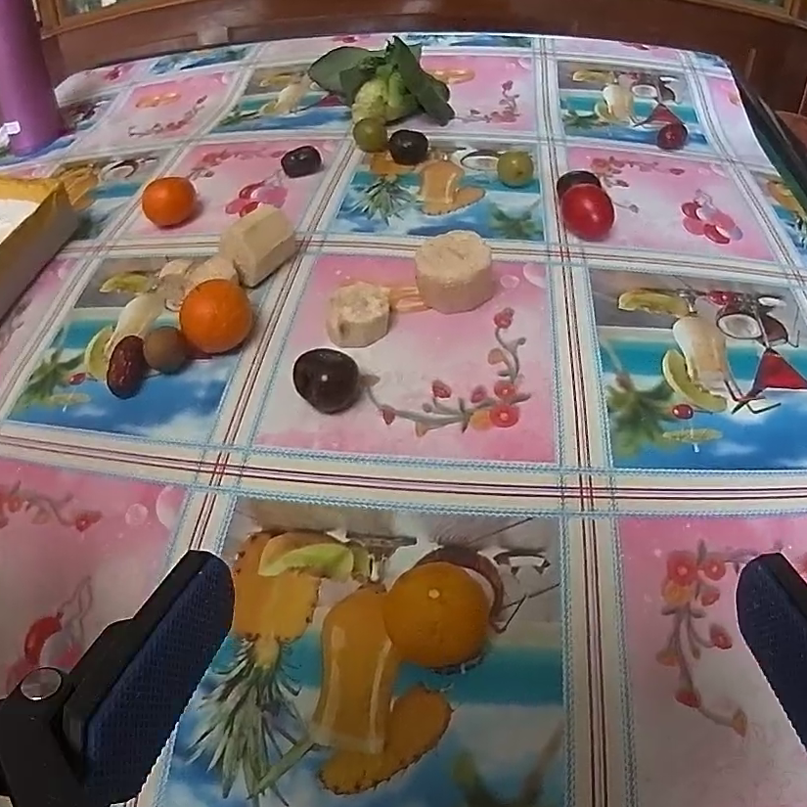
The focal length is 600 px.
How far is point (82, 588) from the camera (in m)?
0.18
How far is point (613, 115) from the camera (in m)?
0.46
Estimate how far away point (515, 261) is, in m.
0.32
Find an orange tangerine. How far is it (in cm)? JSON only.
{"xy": [434, 608], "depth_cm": 16.4}
